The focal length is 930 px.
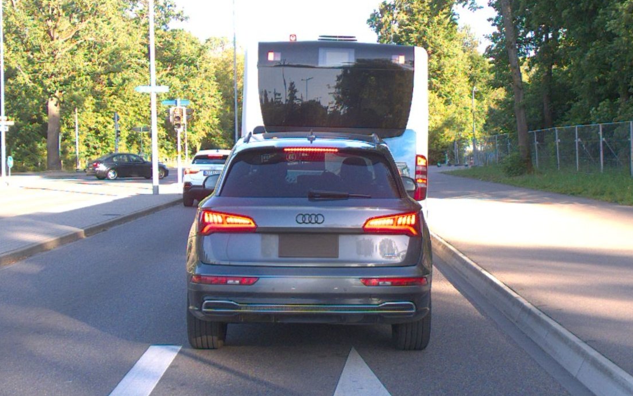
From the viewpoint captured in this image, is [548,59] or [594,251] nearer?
[594,251]

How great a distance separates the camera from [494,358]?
22.8ft

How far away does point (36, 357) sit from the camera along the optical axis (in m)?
7.00

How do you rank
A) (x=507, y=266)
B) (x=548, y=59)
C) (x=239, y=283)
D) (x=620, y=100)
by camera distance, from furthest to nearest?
(x=548, y=59) → (x=620, y=100) → (x=507, y=266) → (x=239, y=283)

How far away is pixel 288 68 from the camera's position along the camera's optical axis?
12.2m

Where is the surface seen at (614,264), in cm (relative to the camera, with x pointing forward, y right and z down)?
(1072, 344, 73)

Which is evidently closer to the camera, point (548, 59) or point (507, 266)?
point (507, 266)

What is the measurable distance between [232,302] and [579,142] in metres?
35.8

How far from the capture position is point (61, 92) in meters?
66.5

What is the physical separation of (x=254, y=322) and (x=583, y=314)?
2.83m

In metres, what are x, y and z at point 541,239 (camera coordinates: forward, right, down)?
(13.77, 3.33, 0.58)

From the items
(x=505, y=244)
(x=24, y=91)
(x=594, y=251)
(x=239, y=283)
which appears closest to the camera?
(x=239, y=283)

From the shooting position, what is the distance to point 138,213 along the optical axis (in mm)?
21531

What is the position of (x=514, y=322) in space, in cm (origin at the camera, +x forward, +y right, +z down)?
(841, 179, 107)

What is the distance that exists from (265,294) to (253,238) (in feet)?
1.26

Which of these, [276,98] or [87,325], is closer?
[87,325]

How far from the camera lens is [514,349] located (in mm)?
7359

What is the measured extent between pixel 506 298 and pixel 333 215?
3.32 meters

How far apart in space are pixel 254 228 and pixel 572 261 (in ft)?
19.0

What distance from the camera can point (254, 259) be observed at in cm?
654

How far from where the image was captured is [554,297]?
8659 millimetres

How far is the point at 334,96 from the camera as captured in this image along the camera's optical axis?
1225 centimetres

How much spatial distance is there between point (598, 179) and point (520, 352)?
22.8m
